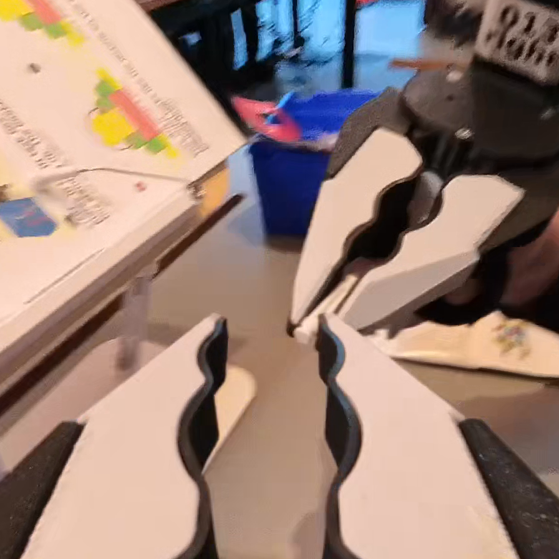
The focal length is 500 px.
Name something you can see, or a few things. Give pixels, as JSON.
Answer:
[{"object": "pale peg", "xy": [305, 333]}]

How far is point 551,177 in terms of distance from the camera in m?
0.21

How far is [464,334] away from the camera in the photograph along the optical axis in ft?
1.50

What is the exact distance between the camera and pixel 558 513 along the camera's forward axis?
2.77 inches

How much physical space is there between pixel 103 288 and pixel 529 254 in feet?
0.74

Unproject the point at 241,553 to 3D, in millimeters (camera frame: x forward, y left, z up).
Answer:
(302, 26, -181)

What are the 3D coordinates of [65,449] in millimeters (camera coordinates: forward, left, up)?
(83, 37, -30)

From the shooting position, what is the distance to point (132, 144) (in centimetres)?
34.1

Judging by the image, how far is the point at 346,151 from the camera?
8.35 inches

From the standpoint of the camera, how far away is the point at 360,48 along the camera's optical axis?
14.793 feet

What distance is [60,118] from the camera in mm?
317

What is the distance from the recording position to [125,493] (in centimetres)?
7.3
